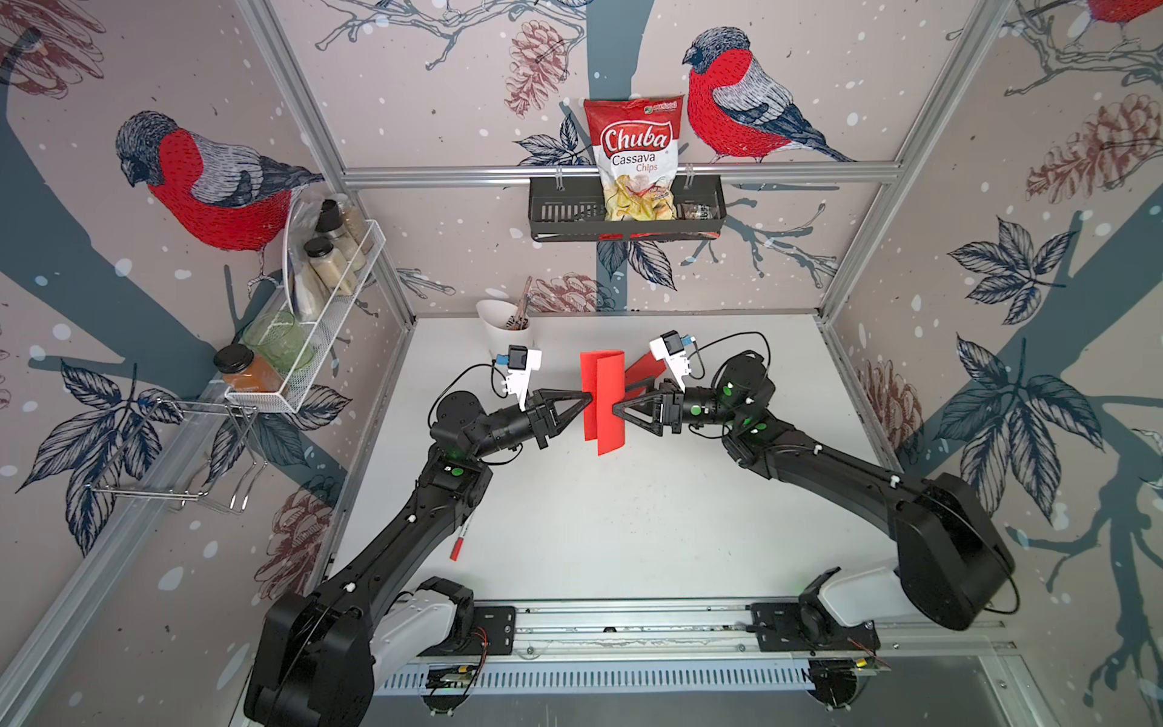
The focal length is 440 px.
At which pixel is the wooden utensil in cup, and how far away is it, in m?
(515, 322), 1.111 m
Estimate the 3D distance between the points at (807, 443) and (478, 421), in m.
0.438
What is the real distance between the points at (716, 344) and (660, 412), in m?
0.137
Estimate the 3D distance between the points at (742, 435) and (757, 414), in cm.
3.8
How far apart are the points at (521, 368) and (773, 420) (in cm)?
38.3
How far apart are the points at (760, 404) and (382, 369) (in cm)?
97.1
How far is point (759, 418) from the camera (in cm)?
65.4
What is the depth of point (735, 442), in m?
0.636
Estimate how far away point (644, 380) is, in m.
0.726
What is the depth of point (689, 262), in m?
1.189
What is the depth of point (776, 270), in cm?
120.4
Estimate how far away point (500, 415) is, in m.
0.650
